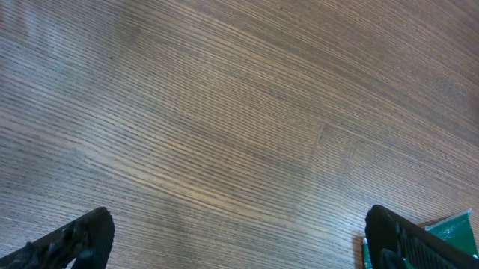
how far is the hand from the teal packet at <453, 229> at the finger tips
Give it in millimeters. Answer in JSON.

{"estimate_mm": 270}

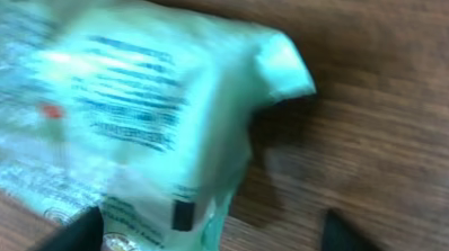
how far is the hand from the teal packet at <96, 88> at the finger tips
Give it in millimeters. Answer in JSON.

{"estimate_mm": 46}

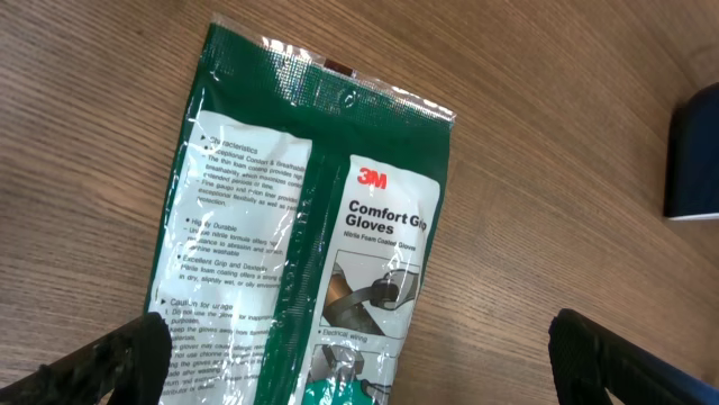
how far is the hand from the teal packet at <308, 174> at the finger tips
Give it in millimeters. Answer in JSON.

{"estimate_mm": 93}

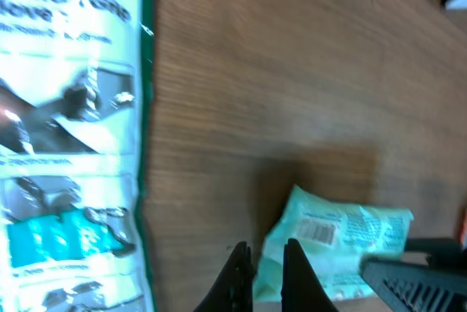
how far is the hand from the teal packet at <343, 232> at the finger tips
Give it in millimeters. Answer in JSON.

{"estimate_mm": 111}

